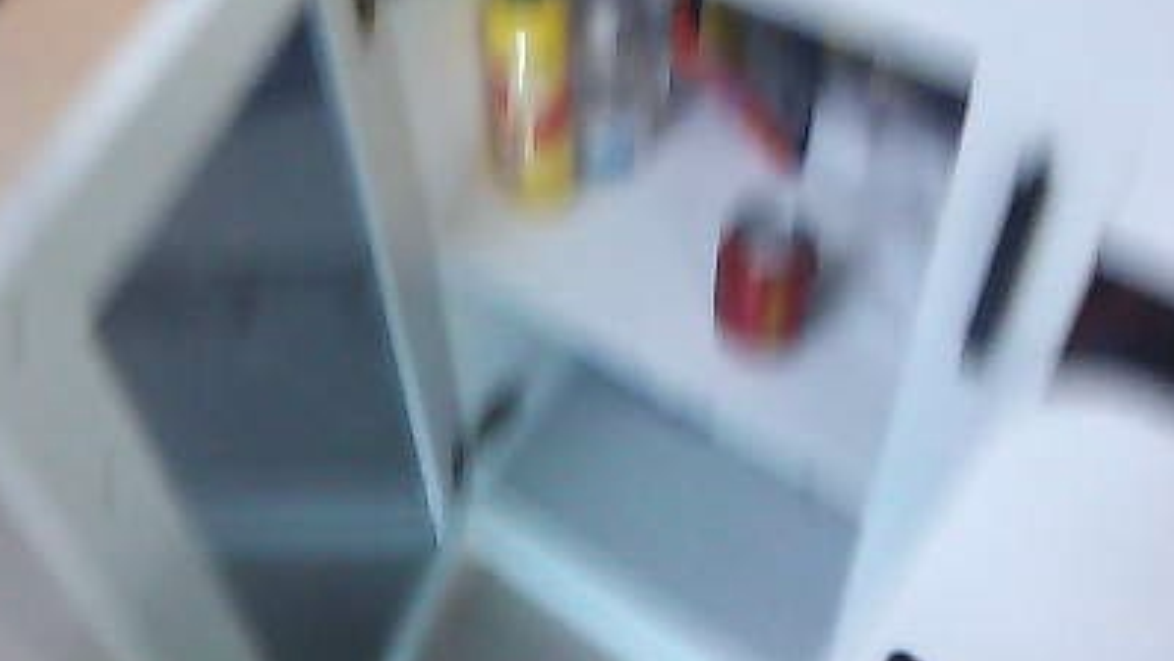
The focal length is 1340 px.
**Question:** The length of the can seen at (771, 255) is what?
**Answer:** 9.7 centimeters

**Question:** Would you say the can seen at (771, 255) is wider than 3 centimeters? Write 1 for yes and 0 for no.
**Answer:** 1

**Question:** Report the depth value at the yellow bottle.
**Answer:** 92.3 centimeters

